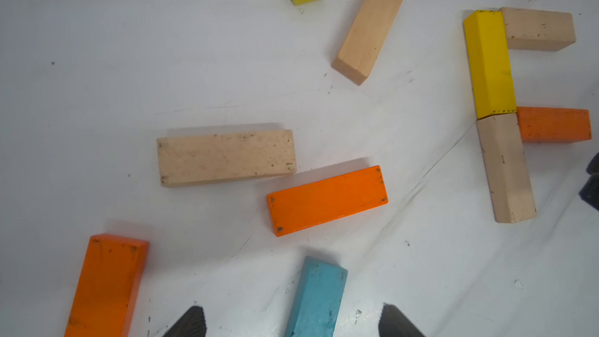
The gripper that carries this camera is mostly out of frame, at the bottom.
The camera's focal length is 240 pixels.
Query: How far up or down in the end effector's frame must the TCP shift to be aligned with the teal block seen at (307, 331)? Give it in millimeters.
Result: down: 64 mm
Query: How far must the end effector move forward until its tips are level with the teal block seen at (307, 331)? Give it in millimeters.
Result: 38 mm
